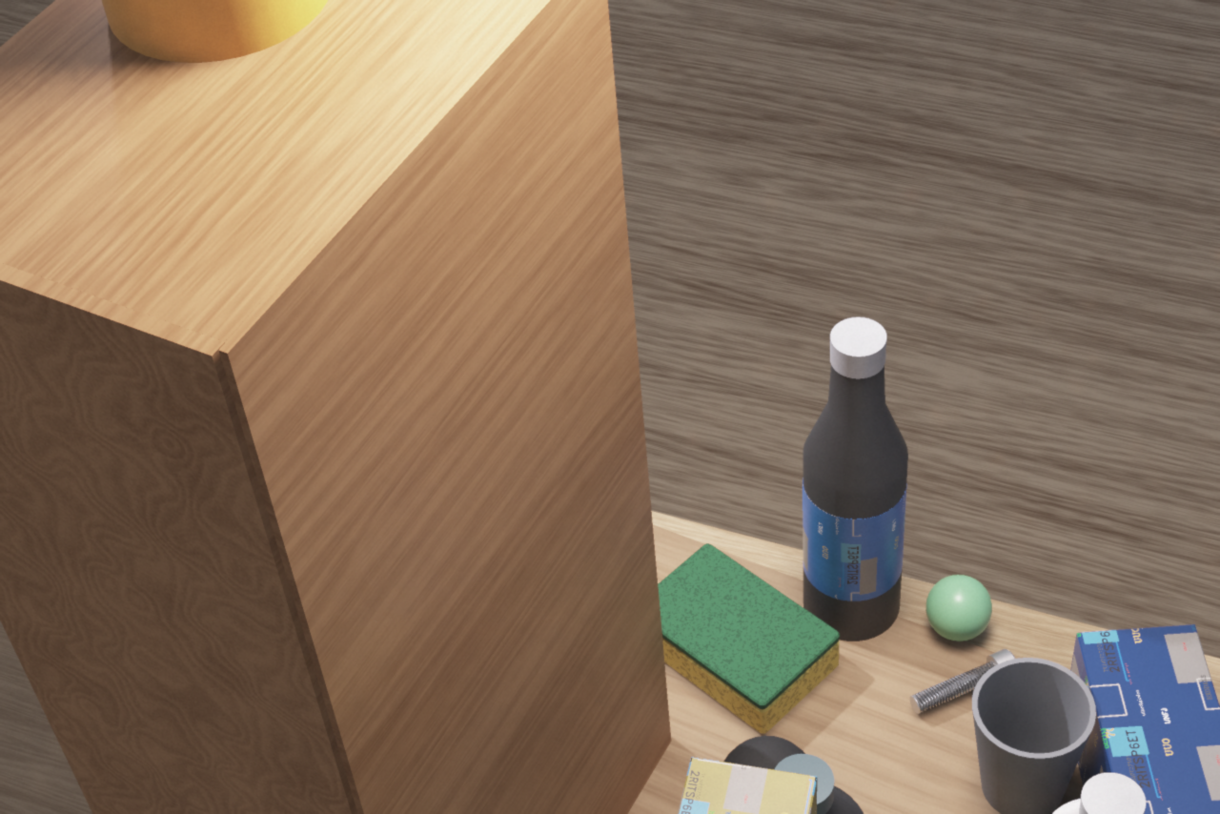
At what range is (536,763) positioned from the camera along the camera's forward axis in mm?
977

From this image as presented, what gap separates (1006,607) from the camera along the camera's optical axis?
3.995ft

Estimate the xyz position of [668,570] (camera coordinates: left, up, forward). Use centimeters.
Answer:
(-3.7, -10.4, 125.5)

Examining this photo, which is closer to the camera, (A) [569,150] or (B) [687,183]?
(A) [569,150]

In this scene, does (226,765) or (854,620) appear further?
(854,620)

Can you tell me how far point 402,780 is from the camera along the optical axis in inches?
33.13

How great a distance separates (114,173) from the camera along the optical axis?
69.2 centimetres

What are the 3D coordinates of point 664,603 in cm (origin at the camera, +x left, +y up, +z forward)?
(-3.3, -12.0, 119.7)

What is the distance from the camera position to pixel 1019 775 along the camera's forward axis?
1.068 meters

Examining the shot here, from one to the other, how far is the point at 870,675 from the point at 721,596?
10.2cm

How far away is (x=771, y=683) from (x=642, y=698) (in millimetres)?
94

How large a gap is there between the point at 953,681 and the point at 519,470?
0.415 meters

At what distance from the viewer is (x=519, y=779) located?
3.163 feet

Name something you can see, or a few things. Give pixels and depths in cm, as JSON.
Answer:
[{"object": "bolt", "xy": [956, 683], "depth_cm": 116.2}, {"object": "sponge", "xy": [742, 638], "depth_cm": 117.5}]

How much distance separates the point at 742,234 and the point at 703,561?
1.661 meters

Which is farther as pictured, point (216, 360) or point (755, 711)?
point (755, 711)

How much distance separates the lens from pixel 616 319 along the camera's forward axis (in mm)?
898

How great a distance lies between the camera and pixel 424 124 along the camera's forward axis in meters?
0.699
